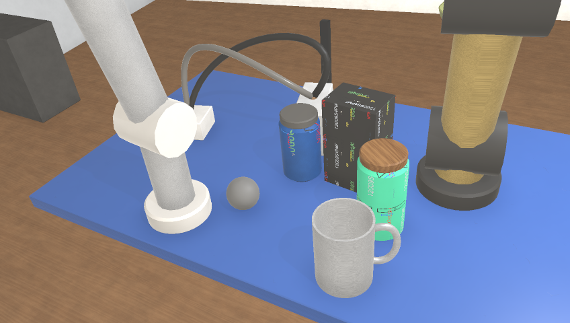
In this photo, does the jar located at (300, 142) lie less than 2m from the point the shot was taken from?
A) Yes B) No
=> A
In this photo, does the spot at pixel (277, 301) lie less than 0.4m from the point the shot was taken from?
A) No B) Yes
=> A
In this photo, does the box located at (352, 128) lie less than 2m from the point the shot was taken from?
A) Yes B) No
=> A
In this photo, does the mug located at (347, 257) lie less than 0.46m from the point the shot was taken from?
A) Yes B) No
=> B
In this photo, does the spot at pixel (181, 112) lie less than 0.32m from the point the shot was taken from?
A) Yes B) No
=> B
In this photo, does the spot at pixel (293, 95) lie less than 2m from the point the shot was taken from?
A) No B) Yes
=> B
